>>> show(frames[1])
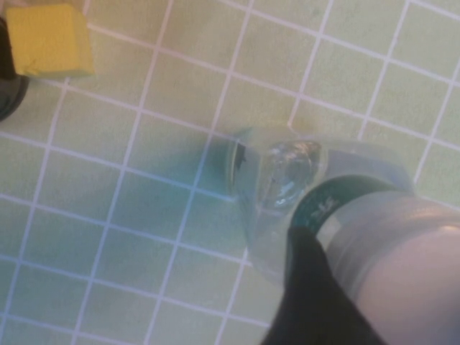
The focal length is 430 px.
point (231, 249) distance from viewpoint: 11.9 inches
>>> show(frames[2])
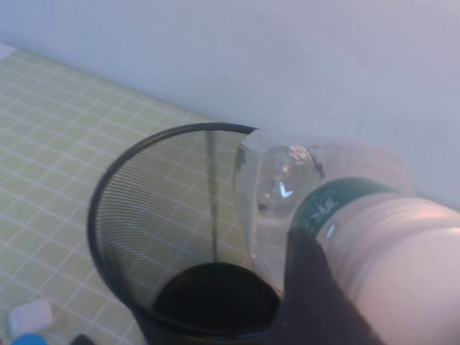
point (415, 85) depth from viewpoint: 25.2 inches
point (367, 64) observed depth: 25.4 inches
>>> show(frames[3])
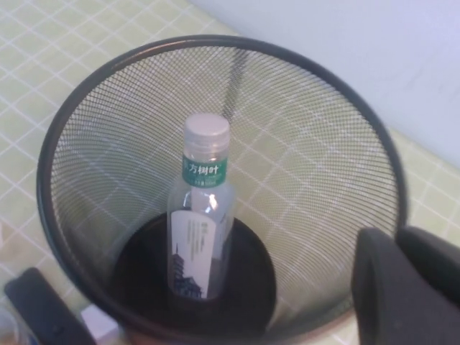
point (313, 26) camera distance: 28.3 inches
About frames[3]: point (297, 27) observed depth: 29.1 inches
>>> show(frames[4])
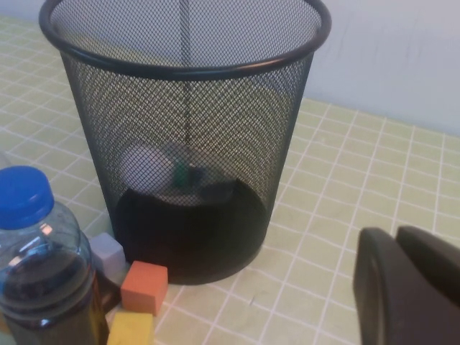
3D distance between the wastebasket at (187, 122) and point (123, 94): 2.1 inches
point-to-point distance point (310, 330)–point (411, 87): 19.8 inches
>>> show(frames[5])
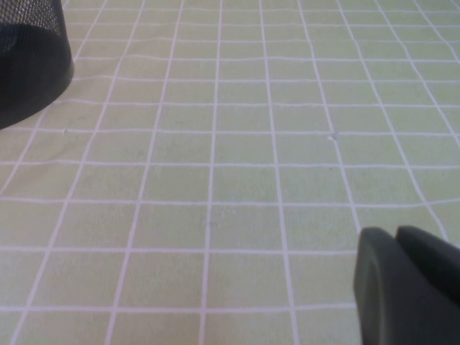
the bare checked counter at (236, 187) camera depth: 14.4 inches
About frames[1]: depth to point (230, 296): 12.1 inches
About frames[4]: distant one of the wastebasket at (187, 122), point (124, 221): point (124, 221)
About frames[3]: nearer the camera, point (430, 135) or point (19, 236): point (19, 236)
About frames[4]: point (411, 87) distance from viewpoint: 31.0 inches
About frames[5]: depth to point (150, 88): 19.0 inches
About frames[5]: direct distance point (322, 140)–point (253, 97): 3.9 inches
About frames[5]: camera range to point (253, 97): 18.6 inches
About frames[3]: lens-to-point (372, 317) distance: 4.0 inches
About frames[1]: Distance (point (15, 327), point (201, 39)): 9.0 inches
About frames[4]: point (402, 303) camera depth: 3.0 inches
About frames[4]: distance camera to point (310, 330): 19.6 inches
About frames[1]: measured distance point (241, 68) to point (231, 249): 4.8 inches
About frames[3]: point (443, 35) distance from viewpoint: 24.1 inches
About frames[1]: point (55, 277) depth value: 11.7 inches
